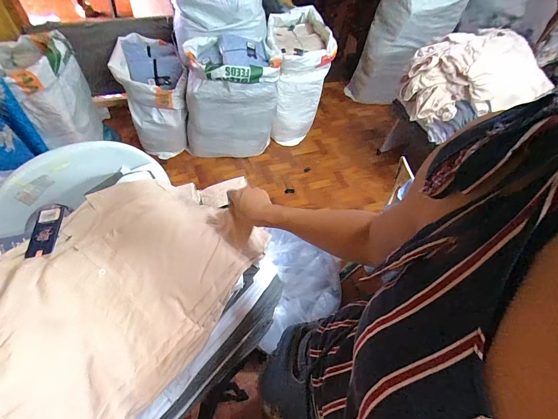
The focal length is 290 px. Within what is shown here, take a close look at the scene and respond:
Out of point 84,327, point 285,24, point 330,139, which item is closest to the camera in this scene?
point 84,327

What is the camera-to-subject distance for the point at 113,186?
1.926 ft

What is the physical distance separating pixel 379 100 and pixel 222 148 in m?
1.212

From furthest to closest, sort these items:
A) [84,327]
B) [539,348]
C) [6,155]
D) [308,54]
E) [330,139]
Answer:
[330,139], [308,54], [6,155], [84,327], [539,348]

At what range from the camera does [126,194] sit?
58.9 centimetres

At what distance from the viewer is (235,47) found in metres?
1.331

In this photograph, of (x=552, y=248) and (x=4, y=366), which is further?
(x=4, y=366)

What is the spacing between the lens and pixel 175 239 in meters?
0.552

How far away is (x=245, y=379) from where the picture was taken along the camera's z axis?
1.087 meters

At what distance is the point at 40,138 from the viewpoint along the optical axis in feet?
4.067

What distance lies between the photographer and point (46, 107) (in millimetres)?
1246

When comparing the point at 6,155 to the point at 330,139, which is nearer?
the point at 6,155

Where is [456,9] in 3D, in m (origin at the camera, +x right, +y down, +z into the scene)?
(0.989, -1.117, 1.731)

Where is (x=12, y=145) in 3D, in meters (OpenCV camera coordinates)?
(-1.000, -0.240, 1.046)

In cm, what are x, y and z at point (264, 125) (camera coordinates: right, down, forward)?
(-8.0, -43.5, 153.7)

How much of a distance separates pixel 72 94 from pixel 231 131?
2.509ft

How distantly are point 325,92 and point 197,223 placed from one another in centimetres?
177.2

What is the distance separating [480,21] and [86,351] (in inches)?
100.59

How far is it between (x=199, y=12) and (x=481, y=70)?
118.2cm

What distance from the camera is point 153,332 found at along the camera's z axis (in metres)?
0.506

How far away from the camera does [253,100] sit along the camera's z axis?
1374 millimetres

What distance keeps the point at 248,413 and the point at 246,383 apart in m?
0.098

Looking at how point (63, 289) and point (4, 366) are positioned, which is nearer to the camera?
point (4, 366)
